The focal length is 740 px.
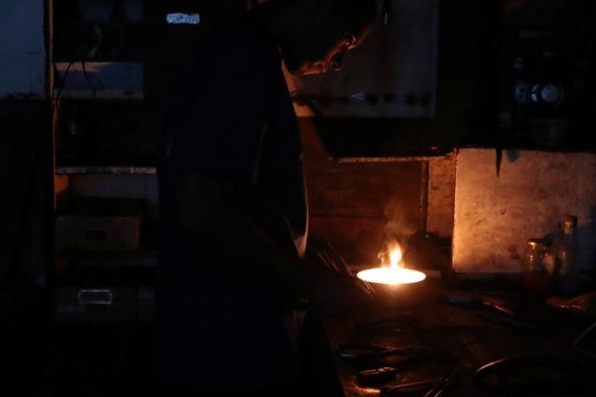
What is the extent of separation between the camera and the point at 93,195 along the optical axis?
3287 mm

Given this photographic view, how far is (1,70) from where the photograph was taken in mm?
3163

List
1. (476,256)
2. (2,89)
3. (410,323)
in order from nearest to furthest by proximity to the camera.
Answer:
(410,323)
(476,256)
(2,89)

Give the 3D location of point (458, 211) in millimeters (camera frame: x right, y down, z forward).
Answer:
(567, 45, 2580)

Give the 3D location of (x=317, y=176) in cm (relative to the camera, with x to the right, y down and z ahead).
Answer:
(8, -9, 297)

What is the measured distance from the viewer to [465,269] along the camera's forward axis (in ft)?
8.48

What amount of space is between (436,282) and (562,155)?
2.07ft

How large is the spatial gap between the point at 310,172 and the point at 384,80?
47 centimetres

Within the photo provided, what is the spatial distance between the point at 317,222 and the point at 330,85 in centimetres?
56

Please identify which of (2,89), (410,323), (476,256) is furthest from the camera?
(2,89)

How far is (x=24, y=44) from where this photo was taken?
3.14 meters

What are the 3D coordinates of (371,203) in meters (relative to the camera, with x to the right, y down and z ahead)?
(0.30, 0.02, 2.98)

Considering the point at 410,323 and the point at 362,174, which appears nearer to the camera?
the point at 410,323

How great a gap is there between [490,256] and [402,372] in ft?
3.40

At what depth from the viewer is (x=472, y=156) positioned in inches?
101

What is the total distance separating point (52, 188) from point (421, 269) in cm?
151

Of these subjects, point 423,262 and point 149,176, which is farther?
point 149,176

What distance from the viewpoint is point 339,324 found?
2040 millimetres

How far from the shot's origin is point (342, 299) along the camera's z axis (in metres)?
1.56

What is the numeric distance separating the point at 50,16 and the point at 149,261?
103cm

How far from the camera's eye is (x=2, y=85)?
10.4 ft

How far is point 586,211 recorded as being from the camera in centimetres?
257
